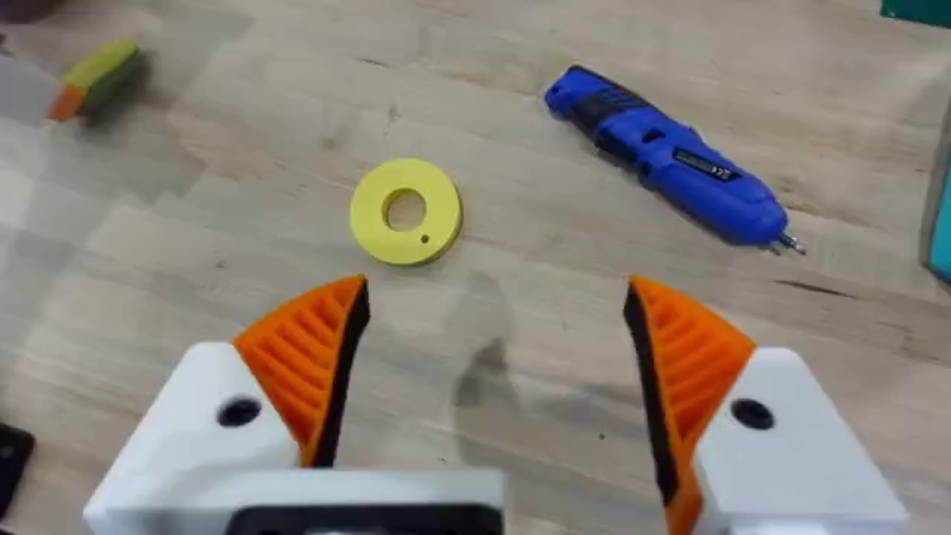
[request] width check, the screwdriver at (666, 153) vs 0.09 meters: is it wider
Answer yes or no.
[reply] No.
